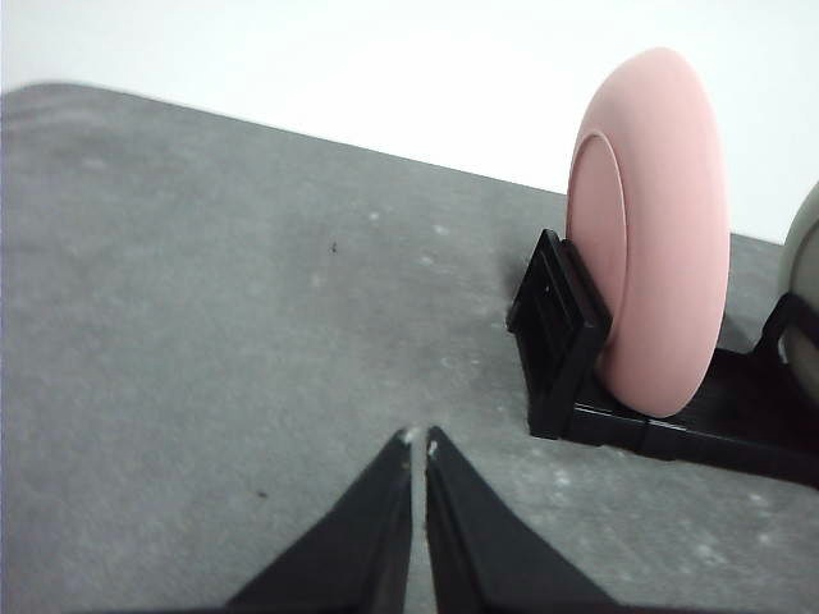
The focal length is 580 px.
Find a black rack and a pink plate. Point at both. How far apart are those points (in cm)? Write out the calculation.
Black rack: at (749, 421), depth: about 39.0 cm
Pink plate: at (646, 223), depth: about 25.8 cm
Offset across the image: about 16.5 cm
Depth offset = 39.0 - 25.8 = 13.2 cm
Distance = sqrt(offset across the image^2 + depth offset^2) = sqrt(16.5^2 + 13.2^2) = 21.1 cm
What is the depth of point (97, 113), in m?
0.595
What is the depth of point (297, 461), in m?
0.272
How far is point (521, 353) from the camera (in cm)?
39.6
